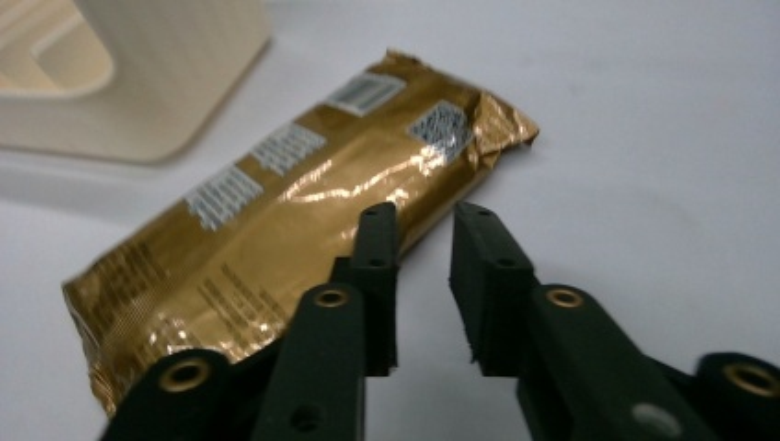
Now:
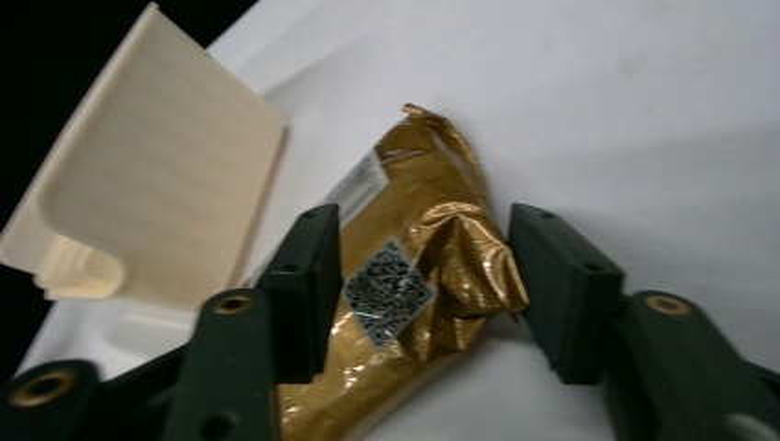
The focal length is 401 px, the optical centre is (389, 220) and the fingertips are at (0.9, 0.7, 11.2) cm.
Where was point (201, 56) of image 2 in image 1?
out of view
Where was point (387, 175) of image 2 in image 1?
[403, 80]
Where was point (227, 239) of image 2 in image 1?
[202, 102]
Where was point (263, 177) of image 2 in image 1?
[244, 66]
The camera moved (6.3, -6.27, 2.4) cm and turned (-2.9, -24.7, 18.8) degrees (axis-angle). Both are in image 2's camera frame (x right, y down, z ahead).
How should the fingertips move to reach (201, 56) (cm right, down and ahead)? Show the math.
In image 1: out of view, so can't triangulate
Depth ~ 20.0 cm
Right of the camera = (x - centre x) * depth / focal length = (201 - 389) * 20.0 / 401 = -9.4 cm
Down from the camera = (y - centre y) * depth / focal length = (56 - 220) * 20.0 / 401 = -8.2 cm
Offset = (right, down, depth) - fingertips = (-9.4, -8.2, 20.0) - (0.9, 0.7, 11.2) = (-10.3, -8.9, 8.8) cm
Between the fingers? no
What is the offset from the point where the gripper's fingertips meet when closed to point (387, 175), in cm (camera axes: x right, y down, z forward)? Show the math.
In image 1: (403, 80)
Lens distortion: small
Corrected for the turn = (403, 80) rotated by (2.9, 24.7, -18.8) degrees = (531, 16)
Parallax in y = 16 - 175 = -159 px
Pixels from centre = 16 - 220 = -204 px
Depth = (focal length * move down - pixels from centre * move ahead) / parallax = (401 * (-6.27) - (-204) * 2.4) / (-159) = (-2514.27 - (-489.6)) / (-159) = -2024.67 / (-159) = 12.7 cm
Right of the camera = (x - centre x) * depth / focal length = (387 - 389) * 12.7 / 401 = -0.1 cm
Down from the camera = (y - centre y) * depth / focal length = (175 - 220) * 12.7 / 401 = -1.4 cm
Offset = (right, down, depth) - fingertips = (-0.1, -1.4, 12.7) - (0.9, 0.7, 11.2) = (-1.0, -2.1, 1.5) cm
Between the fingers? no
